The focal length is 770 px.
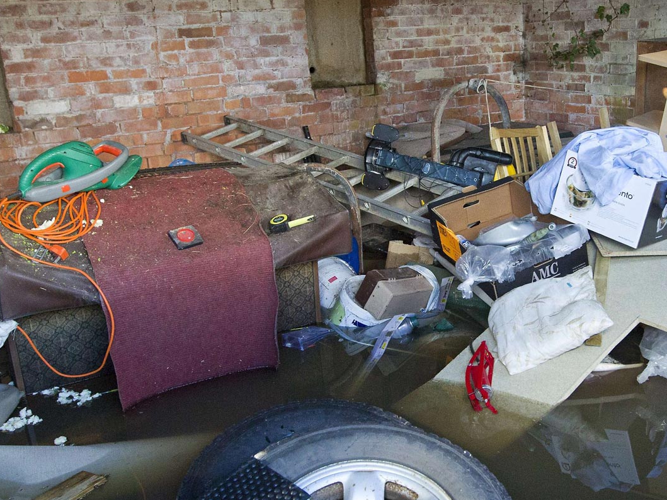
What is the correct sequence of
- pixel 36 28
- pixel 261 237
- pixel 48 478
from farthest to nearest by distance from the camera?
pixel 36 28, pixel 261 237, pixel 48 478

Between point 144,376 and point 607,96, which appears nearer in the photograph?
point 144,376

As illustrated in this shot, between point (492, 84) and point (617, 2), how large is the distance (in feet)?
4.21

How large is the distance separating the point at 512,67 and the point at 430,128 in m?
1.47

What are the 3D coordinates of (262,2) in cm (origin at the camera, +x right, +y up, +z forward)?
(-53, 192, 620)

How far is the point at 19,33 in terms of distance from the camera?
5435 millimetres

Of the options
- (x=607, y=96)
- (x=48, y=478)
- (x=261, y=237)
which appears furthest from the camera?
(x=607, y=96)

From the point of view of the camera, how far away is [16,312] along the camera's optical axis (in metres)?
3.50

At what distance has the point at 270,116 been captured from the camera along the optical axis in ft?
21.0

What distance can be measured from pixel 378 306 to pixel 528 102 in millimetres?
4311

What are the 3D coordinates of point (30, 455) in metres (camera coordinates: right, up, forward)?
(-1.19, -0.82, 3.14)

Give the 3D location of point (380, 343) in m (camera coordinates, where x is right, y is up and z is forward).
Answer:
(0.25, -0.48, 3.91)

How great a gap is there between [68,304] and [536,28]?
213 inches

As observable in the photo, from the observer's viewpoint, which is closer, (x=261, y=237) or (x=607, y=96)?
(x=261, y=237)

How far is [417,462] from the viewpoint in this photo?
2141 millimetres

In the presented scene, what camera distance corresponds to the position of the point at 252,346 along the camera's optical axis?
3745 mm

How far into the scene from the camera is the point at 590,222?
13.2ft

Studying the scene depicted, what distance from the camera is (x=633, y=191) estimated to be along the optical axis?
3.79 m

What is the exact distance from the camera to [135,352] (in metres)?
3.52

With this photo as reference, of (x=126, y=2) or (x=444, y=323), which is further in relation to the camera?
(x=126, y=2)

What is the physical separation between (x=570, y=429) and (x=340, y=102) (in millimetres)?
4231

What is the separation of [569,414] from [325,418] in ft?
4.14

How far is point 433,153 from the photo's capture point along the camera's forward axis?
5.04 meters
